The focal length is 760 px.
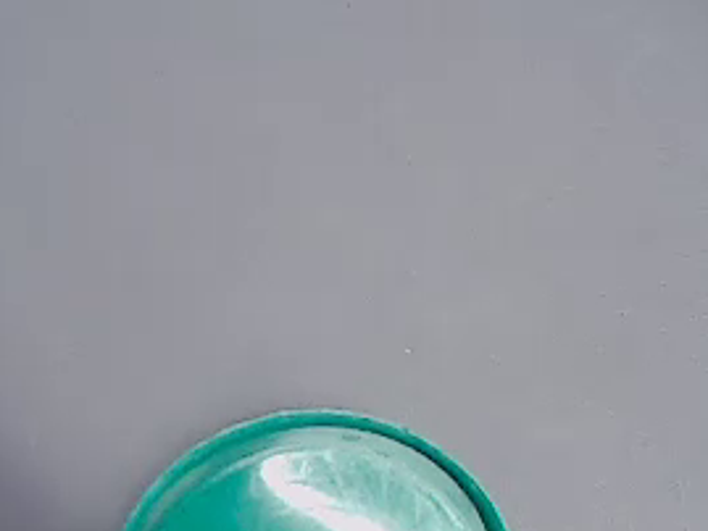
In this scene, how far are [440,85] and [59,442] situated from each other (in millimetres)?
121

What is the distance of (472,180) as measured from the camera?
0.17 meters

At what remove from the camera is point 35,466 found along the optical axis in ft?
0.47

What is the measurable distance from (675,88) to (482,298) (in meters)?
0.10

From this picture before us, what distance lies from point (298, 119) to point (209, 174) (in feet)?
0.08

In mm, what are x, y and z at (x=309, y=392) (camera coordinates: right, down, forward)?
(-9, 26, 154)

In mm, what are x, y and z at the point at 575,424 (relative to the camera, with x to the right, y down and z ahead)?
(50, 34, 158)

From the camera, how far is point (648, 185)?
17.7 cm

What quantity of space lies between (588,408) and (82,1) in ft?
0.54

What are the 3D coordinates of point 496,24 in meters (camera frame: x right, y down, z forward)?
(0.040, -0.067, 0.185)

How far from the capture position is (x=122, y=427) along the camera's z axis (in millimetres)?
148

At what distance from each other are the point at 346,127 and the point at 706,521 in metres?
0.13

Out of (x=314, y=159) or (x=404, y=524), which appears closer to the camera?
(x=404, y=524)

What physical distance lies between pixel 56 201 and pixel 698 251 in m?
0.16

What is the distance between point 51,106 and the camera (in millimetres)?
166

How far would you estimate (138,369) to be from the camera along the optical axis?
0.497ft

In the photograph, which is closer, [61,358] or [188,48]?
[61,358]

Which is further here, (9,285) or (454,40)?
(454,40)

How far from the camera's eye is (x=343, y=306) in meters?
0.16

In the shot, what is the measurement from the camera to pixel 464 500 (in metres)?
0.15

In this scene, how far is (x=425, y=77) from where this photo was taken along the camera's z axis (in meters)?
0.18
